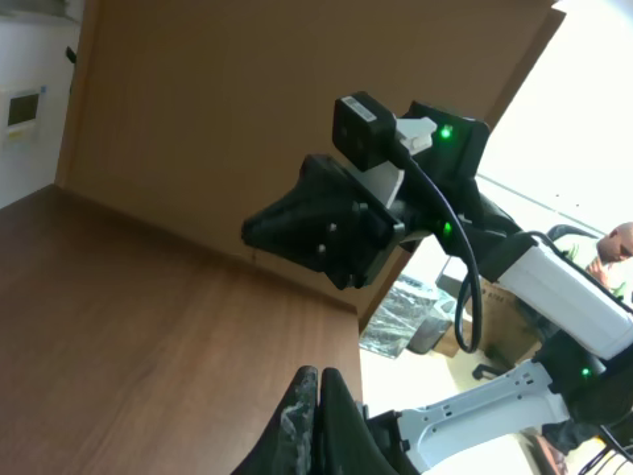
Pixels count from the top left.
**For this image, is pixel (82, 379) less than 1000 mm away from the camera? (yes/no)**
yes

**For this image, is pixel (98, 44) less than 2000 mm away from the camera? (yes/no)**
yes

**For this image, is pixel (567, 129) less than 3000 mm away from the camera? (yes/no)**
yes

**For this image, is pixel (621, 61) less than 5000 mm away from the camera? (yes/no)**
yes

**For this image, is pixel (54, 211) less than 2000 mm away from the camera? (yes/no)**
yes

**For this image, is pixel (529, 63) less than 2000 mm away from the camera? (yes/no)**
yes

